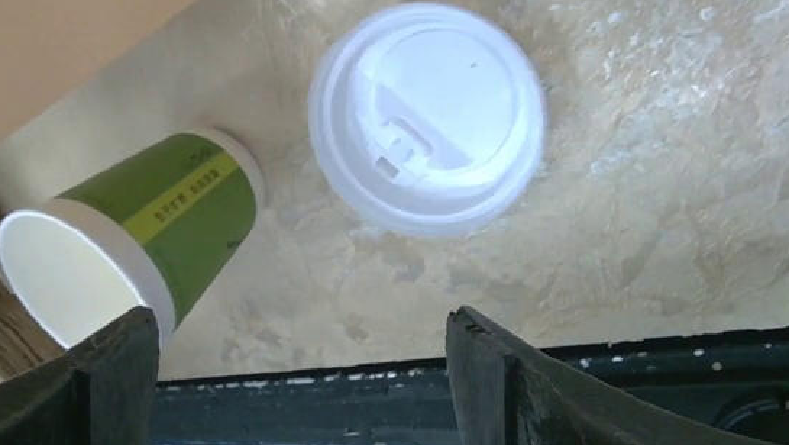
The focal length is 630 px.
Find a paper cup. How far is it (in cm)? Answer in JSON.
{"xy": [128, 242], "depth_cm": 24.8}
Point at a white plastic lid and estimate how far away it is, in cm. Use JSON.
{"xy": [426, 97], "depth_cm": 25.5}
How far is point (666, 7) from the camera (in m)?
0.202
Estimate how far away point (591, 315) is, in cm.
28.2
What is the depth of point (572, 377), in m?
0.098
